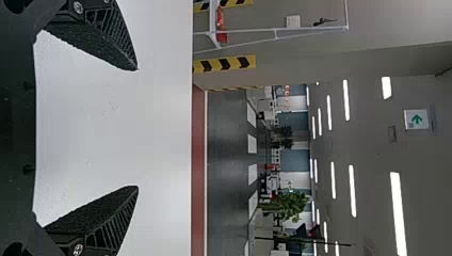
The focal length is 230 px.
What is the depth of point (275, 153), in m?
9.380
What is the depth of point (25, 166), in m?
0.102
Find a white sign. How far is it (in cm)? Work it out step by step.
Position in the image: (416, 115)
Opposite edges: (416, 110), (417, 129)
Apparent size = sqrt((417 - 416)^2 + (129 - 110)^2) = 19 px
Actual size: about 22.1 cm
Depth = focal length * actual size / apparent size = 230 * 22.1 / 19 = 267.5 cm
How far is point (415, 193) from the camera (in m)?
3.050
